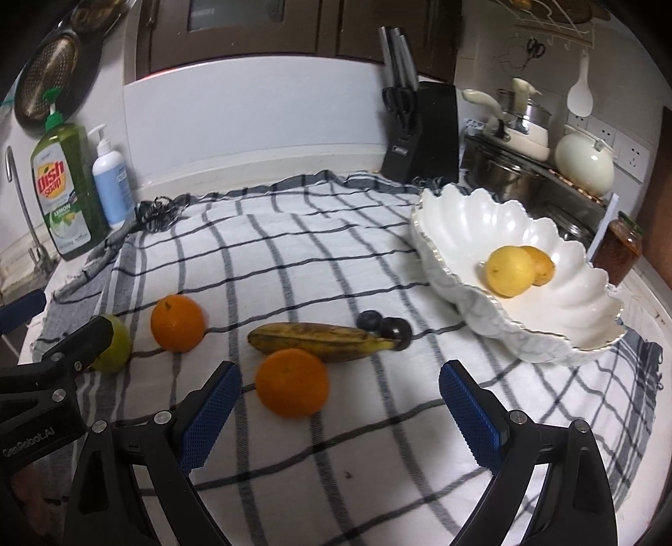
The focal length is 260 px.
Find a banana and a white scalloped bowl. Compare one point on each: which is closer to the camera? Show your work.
Banana: at (332, 344), depth: about 17.2 cm
White scalloped bowl: at (549, 310), depth: about 23.9 cm
Compare the depths: 17.2 < 23.9
Closer to the camera: banana
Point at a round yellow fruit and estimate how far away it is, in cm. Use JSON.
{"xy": [509, 266], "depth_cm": 22.2}
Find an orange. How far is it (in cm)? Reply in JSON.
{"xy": [292, 380], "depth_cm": 14.0}
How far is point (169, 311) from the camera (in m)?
0.164
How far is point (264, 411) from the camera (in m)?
0.155
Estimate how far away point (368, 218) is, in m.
0.359
